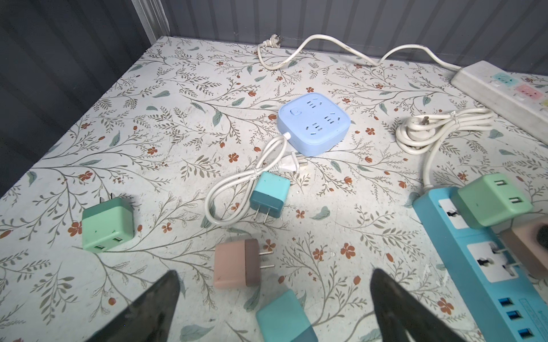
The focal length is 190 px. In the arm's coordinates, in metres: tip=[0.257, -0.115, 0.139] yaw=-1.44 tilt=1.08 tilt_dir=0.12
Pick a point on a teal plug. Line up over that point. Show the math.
Teal plug: pixel (284, 316)
Where the gripper would land: (270, 299)
Gap right in the image ≈ 0.013 m
Gap up in the image ≈ -0.013 m
Image right, in the arm's axes = (cos(yaw), sin(yaw)) = (cos(-1.44), sin(-1.44)) = (0.130, -0.991)
Image up, in the arm's axes = (-sin(yaw), cos(yaw)) = (0.991, 0.130)
Move = gap right × image right + gap up × image up = 0.013 × (0.130, -0.991) + (-0.013) × (0.991, 0.130) = (-0.011, -0.015) m
Target = tip + move = (0.257, -0.115) + (-0.011, -0.015) = (0.246, -0.130) m
Distance to move = √((-0.011)² + (-0.015)²) = 0.019 m
Lined up already (within 0.02 m)? 0.019 < 0.02, so yes
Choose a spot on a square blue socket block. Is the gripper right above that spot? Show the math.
Square blue socket block: pixel (314, 122)
Where the gripper would land: (270, 299)
Gap right in the image ≈ 0.069 m
Gap up in the image ≈ 0.215 m
Image right, in the arm's axes = (cos(yaw), sin(yaw)) = (cos(-1.44), sin(-1.44)) = (0.130, -0.991)
Image up, in the arm's axes = (-sin(yaw), cos(yaw)) = (0.991, 0.130)
Move = gap right × image right + gap up × image up = 0.069 × (0.130, -0.991) + 0.215 × (0.991, 0.130) = (0.222, -0.040) m
Target = tip + move = (0.257, -0.115) + (0.222, -0.040) = (0.479, -0.155) m
Distance to move = √(0.222² + (-0.040)²) = 0.226 m
Lined up (within 0.02 m)? 0.226 ≥ 0.02, so no
